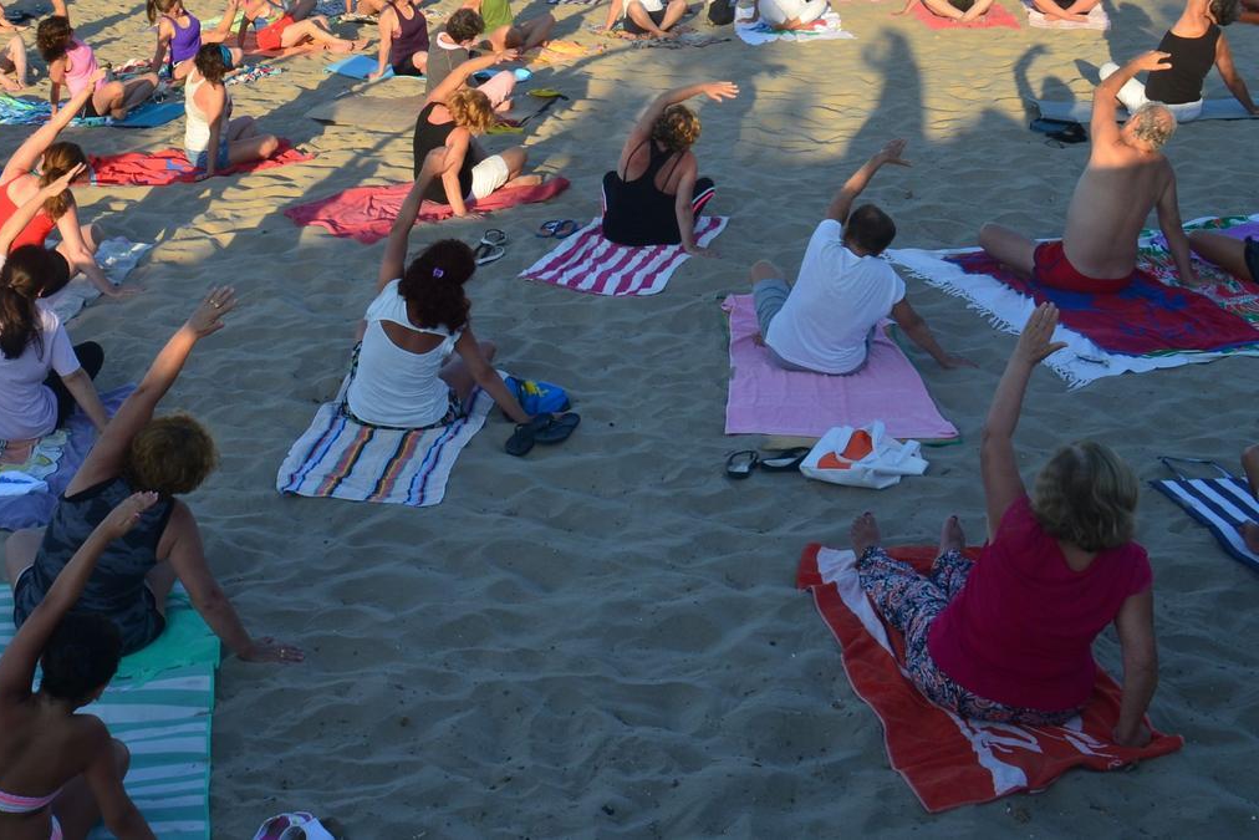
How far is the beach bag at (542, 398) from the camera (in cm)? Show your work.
Endpoints: (509, 388), (570, 399)
Actual span ≈ 29.5 cm
Apparent span = √((570 − 509)² + (399 − 388)²) = 62 px
Focal length ≈ 1300 px
Depth = focal length × actual span / apparent span = 1300 × 29.5 / 62 = 618.5 cm
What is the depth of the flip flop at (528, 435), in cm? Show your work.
Endpoints: (545, 414), (515, 457)
Actual span ≈ 24.0 cm
Apparent span = √((545 − 515)² + (457 − 414)²) = 52 px
Depth = focal length × actual span / apparent span = 1300 × 24.0 / 52 = 600.0 cm
